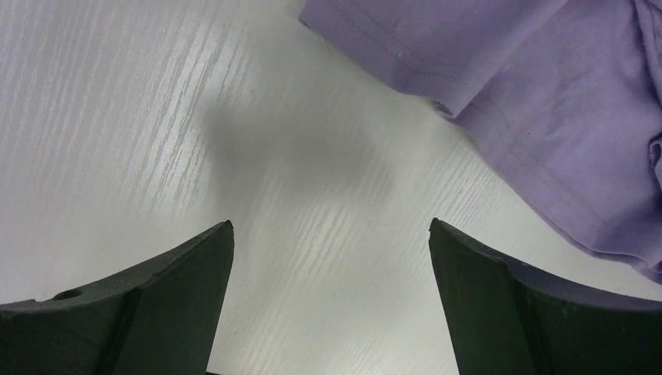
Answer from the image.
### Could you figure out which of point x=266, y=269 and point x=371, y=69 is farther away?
Point x=266, y=269 sits farther back.

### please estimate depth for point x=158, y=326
It's roughly 0.084 metres from the lens.

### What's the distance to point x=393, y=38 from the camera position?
Close to 0.155 metres.

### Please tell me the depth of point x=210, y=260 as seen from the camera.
Roughly 0.119 metres from the viewpoint.

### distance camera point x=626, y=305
Looks like 0.060 metres.

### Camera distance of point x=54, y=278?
It's 0.166 metres away.

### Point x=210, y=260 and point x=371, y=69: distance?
approx 0.108 metres

